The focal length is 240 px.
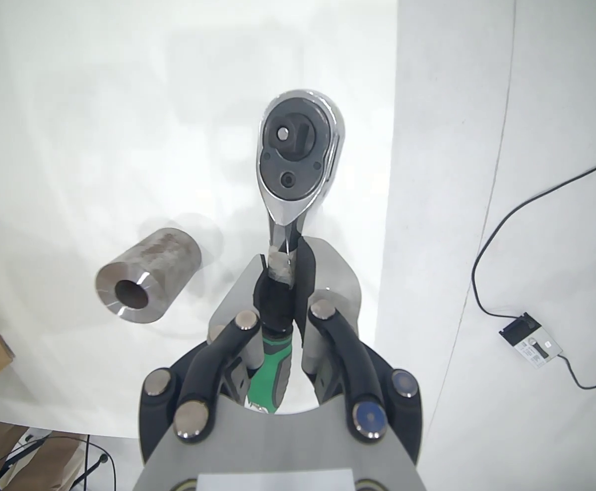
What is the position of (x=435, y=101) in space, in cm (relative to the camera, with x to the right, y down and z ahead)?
(36.9, -38.2, 62.1)

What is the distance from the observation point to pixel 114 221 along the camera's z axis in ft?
0.506

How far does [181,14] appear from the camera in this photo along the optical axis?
0.352ft

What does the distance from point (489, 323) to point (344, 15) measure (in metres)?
1.114

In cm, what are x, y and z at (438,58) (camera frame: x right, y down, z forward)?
(36.3, -48.1, 58.4)

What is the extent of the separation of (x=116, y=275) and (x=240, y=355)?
0.259ft

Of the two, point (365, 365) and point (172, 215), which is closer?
point (365, 365)

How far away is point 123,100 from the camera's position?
0.124 metres

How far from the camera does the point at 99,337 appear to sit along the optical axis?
20.0 centimetres

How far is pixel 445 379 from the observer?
0.996 m

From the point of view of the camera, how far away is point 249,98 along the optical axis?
0.124 m

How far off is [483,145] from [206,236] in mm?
816

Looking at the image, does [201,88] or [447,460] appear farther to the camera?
[447,460]

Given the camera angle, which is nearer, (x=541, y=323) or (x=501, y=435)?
(x=541, y=323)

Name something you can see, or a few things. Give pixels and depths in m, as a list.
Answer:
- ratchet wrench (299, 160): 0.091 m
- metal cylinder (147, 281): 0.114 m

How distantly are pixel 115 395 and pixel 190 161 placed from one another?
0.256 meters

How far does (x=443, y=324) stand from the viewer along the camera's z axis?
880 mm

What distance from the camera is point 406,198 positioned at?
0.714 m
